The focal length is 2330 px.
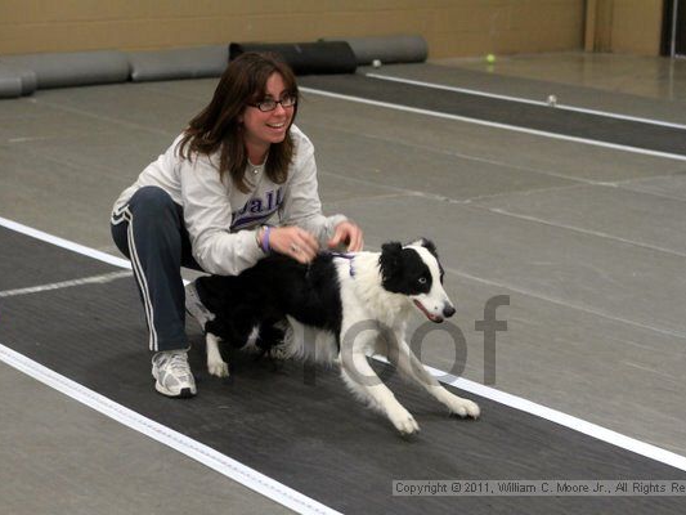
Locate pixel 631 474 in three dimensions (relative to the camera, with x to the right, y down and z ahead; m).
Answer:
(0.71, 0.53, 5.75)

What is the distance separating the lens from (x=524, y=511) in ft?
17.5

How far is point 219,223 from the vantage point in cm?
664

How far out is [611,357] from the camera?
24.4ft

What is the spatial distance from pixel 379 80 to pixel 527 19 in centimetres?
531

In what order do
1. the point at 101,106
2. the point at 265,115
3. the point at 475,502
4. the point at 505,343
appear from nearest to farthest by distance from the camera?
the point at 475,502 → the point at 265,115 → the point at 505,343 → the point at 101,106

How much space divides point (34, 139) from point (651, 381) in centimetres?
790

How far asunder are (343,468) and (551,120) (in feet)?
36.5

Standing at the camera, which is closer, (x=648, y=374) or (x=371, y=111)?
(x=648, y=374)

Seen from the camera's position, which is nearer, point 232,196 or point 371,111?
point 232,196

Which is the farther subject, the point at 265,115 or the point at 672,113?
the point at 672,113

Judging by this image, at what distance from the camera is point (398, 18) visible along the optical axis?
23.1 m

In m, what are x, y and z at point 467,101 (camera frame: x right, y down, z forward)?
(0.98, -1.22, 18.27)

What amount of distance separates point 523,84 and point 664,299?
11.9m

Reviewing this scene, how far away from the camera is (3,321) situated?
7.84m

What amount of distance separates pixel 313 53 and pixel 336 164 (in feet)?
22.5

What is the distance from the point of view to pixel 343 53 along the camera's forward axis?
20.4 m

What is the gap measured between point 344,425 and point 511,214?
16.2ft

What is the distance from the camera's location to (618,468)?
5822mm

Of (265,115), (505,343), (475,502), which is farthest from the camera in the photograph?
(505,343)

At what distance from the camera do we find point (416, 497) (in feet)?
17.9

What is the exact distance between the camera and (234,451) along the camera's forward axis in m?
5.93

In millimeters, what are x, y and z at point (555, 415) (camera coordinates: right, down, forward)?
(590, 438, 6482)
